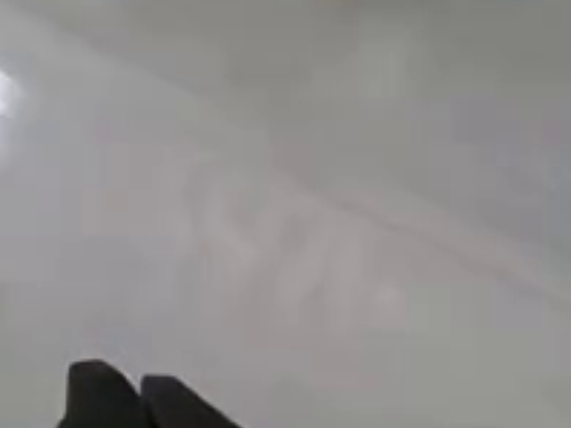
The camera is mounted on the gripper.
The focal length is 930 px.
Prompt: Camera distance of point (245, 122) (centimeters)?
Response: I'd estimate 29.0 centimeters.

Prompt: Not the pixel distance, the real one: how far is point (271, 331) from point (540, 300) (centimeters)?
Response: It's about 9.1 centimeters.

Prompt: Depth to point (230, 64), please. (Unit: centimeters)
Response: It's about 28.9 centimeters away.

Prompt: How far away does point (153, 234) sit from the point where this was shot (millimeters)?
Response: 277 millimeters, roughly.

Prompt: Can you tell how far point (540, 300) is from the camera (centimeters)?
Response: Roughly 32.3 centimeters.

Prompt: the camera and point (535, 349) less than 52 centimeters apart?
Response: yes

